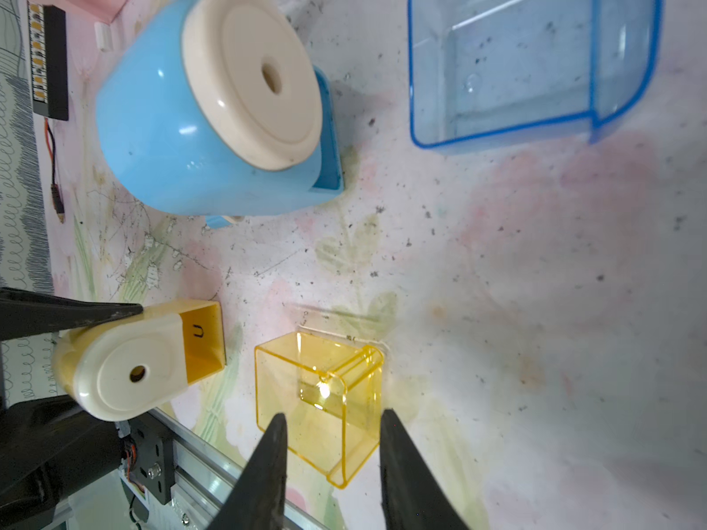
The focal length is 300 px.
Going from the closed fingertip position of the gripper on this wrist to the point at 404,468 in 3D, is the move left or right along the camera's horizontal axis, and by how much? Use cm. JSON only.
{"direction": "right", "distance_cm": 1.9}

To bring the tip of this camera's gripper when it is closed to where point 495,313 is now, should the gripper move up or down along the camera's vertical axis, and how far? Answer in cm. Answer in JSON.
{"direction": "up", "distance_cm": 3.2}

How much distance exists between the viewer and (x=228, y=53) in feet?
0.246

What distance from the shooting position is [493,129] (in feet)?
0.370

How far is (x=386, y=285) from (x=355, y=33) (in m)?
0.110

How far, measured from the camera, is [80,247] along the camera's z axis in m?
0.358

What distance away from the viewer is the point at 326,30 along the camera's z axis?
0.469 ft

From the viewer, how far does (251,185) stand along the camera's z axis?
0.320 ft

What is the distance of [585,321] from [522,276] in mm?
22

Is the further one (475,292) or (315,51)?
(315,51)

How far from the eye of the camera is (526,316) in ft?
0.377

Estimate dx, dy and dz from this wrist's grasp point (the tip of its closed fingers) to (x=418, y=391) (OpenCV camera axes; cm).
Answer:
(3.6, 0.5, 4.4)

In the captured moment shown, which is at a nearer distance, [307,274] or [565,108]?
[565,108]

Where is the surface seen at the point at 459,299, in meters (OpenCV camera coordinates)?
(0.043, 0.013, 0.126)

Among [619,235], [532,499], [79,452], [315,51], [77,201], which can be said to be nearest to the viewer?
[619,235]

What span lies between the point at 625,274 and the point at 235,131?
125mm

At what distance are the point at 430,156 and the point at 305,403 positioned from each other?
5.67 inches

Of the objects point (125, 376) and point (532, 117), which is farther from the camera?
point (125, 376)

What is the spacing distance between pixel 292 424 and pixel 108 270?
0.948ft

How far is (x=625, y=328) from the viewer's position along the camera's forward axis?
0.102m

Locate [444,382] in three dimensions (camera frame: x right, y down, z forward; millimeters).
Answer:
(39, 48, 134)

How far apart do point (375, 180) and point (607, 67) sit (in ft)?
0.270

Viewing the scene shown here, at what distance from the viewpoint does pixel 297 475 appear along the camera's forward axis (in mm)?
189

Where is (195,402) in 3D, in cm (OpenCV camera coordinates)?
(-13.6, 10.9, 24.6)

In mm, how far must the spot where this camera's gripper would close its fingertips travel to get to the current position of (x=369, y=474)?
85

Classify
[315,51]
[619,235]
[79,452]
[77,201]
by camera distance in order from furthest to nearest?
[77,201] > [79,452] > [315,51] > [619,235]

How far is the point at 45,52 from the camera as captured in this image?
304 mm
